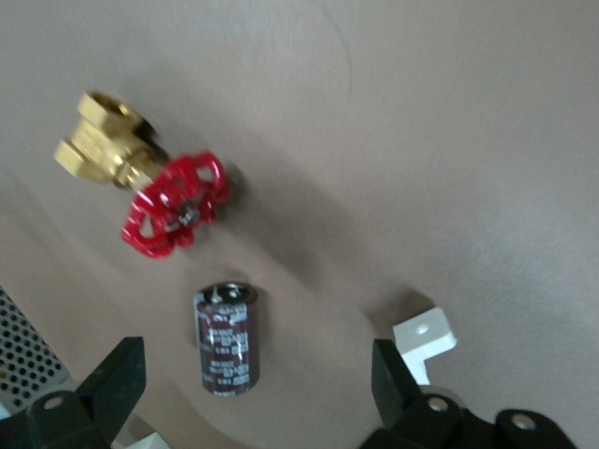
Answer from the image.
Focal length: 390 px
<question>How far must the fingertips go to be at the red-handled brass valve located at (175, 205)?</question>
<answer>That's about 7.4 cm.</answer>
